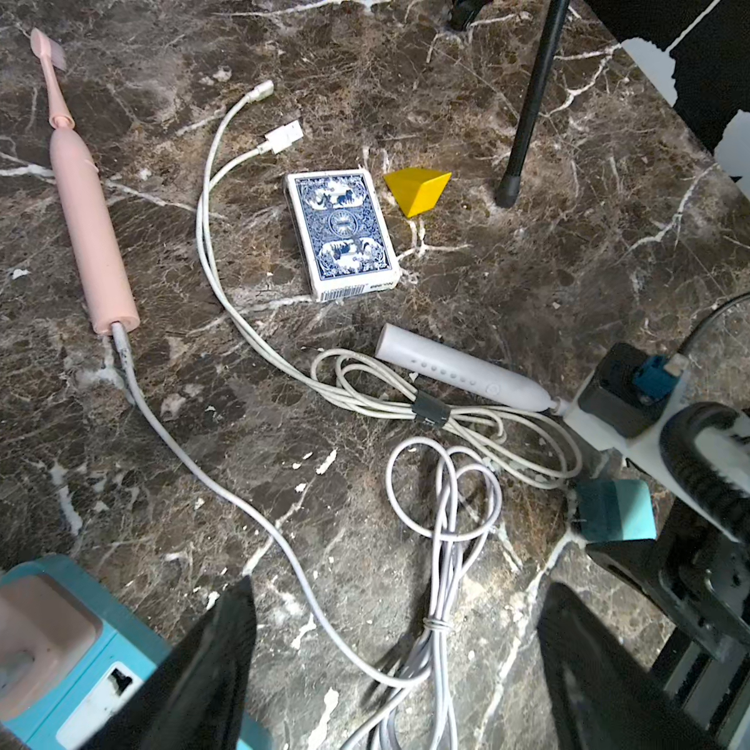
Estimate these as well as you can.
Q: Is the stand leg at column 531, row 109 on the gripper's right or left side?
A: right
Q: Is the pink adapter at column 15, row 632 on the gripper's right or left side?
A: left
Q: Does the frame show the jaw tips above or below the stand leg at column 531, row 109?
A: below
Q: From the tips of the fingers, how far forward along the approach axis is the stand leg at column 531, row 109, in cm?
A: about 31.7 centimetres
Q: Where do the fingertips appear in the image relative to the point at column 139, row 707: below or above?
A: above
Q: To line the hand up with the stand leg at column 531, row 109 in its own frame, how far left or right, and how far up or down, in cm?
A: right by 11.2 centimetres; up by 10.6 centimetres
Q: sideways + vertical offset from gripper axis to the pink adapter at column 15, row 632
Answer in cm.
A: left by 14.0 centimetres; down by 6.7 centimetres
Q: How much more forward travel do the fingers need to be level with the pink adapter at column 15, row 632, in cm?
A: about 3.5 centimetres
